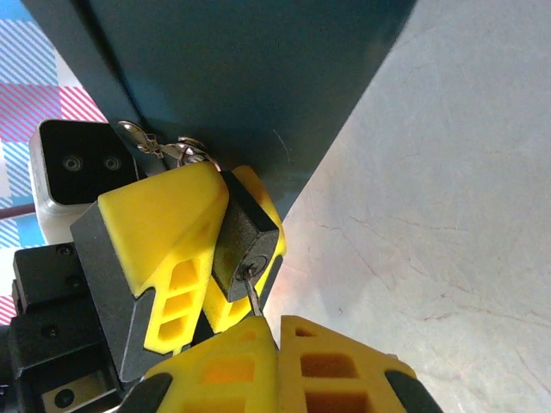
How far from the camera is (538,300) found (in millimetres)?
118

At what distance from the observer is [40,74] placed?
1.683ft

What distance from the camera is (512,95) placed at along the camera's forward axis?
121mm

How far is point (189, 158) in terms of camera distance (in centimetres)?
11.6

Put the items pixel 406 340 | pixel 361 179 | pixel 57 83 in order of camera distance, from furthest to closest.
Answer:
1. pixel 57 83
2. pixel 361 179
3. pixel 406 340

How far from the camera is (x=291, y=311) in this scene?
0.337 meters

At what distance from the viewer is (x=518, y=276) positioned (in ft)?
0.404

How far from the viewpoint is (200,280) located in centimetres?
10.7

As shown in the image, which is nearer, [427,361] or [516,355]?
[516,355]

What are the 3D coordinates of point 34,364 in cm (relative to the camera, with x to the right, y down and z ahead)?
(-8.0, 5.3, 11.3)

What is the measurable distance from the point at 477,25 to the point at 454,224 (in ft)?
0.265

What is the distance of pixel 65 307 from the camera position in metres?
0.127

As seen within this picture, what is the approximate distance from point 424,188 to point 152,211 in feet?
0.419

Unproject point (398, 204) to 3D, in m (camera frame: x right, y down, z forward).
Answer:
(0.068, -0.002, 0.181)

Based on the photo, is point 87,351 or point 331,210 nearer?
point 87,351

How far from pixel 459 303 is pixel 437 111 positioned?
87 millimetres

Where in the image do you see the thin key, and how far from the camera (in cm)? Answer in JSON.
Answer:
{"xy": [255, 297], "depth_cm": 10.8}

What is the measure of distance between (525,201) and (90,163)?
18.3 cm

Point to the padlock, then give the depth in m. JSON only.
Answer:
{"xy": [248, 243], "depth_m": 0.096}
